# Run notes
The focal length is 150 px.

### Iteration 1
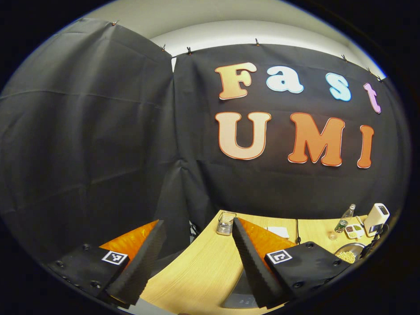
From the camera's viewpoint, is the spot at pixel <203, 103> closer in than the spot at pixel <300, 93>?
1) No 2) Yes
1
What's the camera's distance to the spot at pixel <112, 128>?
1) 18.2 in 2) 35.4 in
1
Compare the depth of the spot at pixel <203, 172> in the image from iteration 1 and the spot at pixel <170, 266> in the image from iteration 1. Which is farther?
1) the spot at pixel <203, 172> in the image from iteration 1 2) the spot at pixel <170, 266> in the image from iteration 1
1
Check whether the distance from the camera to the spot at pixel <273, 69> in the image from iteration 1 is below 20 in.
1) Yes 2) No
2

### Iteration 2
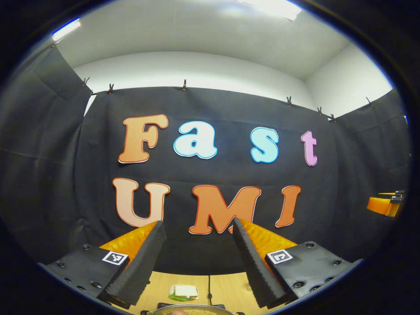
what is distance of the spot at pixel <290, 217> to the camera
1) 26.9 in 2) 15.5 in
1
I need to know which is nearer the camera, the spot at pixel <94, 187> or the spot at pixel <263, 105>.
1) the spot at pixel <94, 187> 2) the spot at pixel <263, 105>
1
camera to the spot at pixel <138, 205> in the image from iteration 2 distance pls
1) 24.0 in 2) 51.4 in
1
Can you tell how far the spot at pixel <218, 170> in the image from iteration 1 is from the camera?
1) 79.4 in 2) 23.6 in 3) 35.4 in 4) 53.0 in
3
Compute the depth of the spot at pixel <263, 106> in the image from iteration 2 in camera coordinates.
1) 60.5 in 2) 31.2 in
2
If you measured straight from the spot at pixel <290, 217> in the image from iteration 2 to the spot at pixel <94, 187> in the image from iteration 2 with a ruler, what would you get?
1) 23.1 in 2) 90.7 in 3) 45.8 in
3
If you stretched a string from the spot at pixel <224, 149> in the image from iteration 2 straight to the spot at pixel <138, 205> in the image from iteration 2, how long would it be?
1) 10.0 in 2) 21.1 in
2
